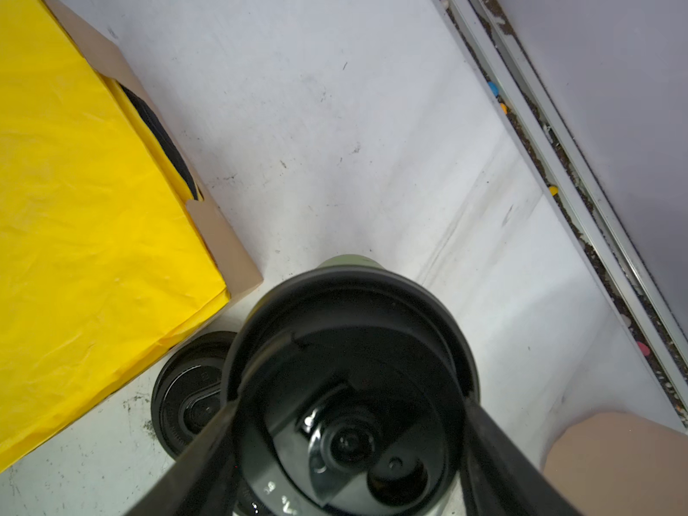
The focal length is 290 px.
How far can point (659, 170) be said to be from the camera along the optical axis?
202 millimetres

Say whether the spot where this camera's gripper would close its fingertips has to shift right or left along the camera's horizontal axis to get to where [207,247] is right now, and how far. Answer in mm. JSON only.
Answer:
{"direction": "left", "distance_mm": 81}

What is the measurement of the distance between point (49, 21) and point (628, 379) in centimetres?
44.3

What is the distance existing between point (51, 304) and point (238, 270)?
110 mm

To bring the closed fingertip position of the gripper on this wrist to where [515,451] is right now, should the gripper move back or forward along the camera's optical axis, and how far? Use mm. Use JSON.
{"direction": "back", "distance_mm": 33}

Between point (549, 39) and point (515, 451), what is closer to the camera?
point (515, 451)

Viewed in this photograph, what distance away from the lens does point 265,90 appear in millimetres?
217

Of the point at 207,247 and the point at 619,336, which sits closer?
the point at 207,247

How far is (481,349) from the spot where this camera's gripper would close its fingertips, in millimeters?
168

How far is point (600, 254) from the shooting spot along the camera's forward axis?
0.777 feet

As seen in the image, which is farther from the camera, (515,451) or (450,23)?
(450,23)

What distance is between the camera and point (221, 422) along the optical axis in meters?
0.07

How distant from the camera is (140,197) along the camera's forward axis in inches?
6.84

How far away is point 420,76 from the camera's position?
21.4 centimetres

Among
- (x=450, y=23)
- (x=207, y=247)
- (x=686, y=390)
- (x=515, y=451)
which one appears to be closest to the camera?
(x=515, y=451)

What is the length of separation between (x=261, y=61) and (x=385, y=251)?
0.16 metres

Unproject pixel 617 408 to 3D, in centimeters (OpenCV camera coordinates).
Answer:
(21.0, 10.8, 22.3)

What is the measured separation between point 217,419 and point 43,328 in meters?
0.18

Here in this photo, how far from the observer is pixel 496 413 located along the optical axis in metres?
0.23

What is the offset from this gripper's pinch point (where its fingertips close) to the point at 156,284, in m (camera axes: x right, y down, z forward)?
(-0.112, -0.033, 0.080)

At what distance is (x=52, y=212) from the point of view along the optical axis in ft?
0.57

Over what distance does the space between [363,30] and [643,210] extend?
25.6cm

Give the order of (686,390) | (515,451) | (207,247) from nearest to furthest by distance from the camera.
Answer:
(515,451)
(207,247)
(686,390)

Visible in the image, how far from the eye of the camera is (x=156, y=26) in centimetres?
21.5

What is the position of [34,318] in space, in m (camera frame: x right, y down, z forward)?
(-0.188, 0.034, 0.179)

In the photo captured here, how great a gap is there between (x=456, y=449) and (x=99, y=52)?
0.28 meters

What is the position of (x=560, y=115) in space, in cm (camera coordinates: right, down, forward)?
(18.8, -11.6, 24.6)
